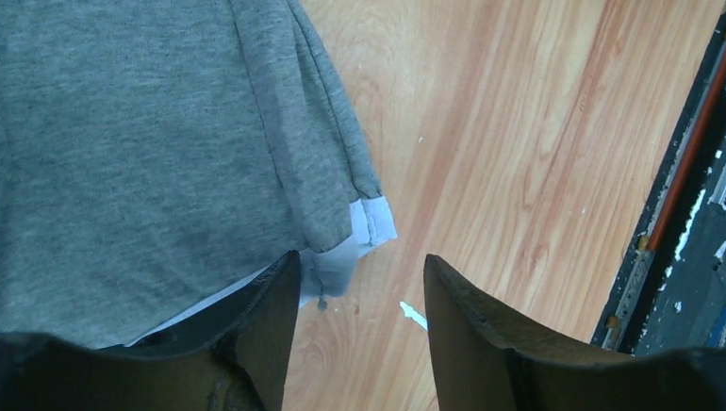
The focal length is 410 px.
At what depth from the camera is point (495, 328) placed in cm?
8.2

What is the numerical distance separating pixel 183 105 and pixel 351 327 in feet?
0.374

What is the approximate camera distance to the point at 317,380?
18.4 cm

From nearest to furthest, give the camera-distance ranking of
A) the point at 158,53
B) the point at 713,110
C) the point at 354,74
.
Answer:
the point at 158,53, the point at 354,74, the point at 713,110

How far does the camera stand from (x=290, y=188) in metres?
0.137

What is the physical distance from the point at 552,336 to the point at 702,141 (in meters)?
0.220

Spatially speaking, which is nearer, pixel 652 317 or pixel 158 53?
pixel 158 53

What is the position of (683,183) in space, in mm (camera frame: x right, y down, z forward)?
(184, -13, 230)

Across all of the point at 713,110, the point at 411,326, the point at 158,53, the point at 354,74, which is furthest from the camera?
the point at 713,110

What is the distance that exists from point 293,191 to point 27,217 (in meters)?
0.082

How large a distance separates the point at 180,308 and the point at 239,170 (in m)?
0.053

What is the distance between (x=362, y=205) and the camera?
0.531 ft

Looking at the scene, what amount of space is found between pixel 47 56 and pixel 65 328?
0.085 m

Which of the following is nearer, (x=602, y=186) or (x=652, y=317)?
(x=602, y=186)

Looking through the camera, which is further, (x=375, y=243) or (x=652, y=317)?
(x=652, y=317)

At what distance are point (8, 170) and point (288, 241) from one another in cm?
8.7

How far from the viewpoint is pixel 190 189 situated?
0.454 feet

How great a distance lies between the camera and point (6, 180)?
0.399 ft

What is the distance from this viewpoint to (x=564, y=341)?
0.076 meters

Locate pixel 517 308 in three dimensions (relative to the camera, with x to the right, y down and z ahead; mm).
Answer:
(79, 53, 207)

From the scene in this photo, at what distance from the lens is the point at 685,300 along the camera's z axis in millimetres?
244

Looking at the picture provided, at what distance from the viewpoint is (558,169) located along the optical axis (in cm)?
19.5

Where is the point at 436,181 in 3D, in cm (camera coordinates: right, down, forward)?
(3.2, -1.0, 17.8)
